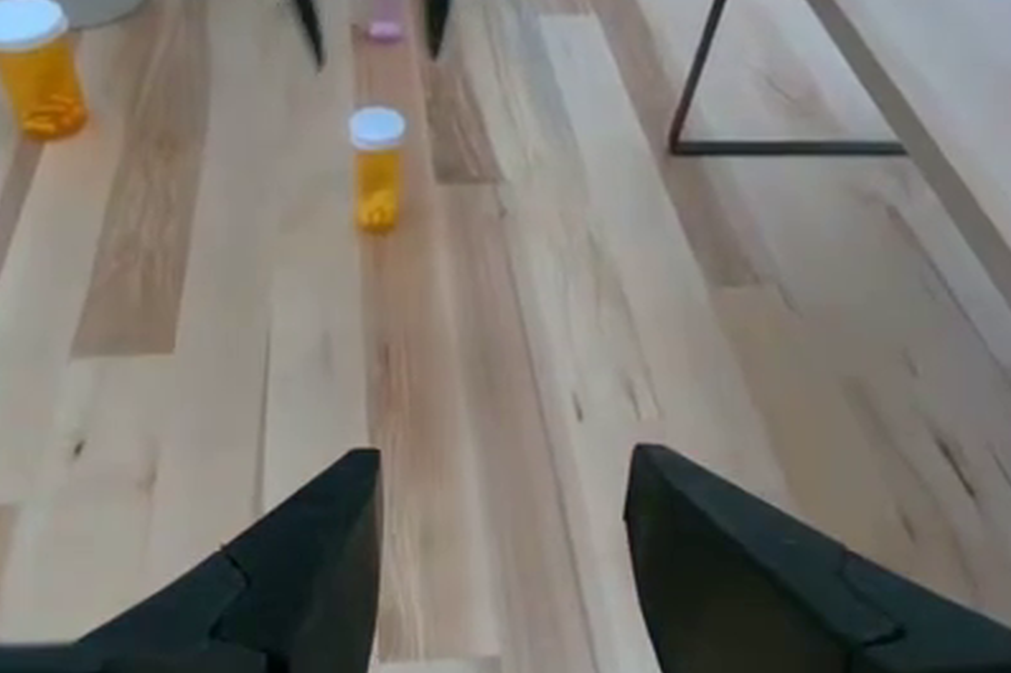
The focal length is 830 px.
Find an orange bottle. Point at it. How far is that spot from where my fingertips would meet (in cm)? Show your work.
Where the fingertips would meet: pixel (509, 483), depth ≈ 10.9 cm
Orange bottle: pixel (21, 24), depth ≈ 42.9 cm
Ahead = object depth − fingertip depth = 42.9 − 10.9 = 32.0 cm
Right of the fingertips ≈ -22.4 cm
Down from the fingertips ≈ -18.6 cm
Distance = √(ahead² + right² + down²) = √(32.0² + (-22.4)² + (-18.6)²) = 43.3 cm
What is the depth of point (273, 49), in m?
0.543
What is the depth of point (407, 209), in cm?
44.8
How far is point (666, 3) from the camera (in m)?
0.607
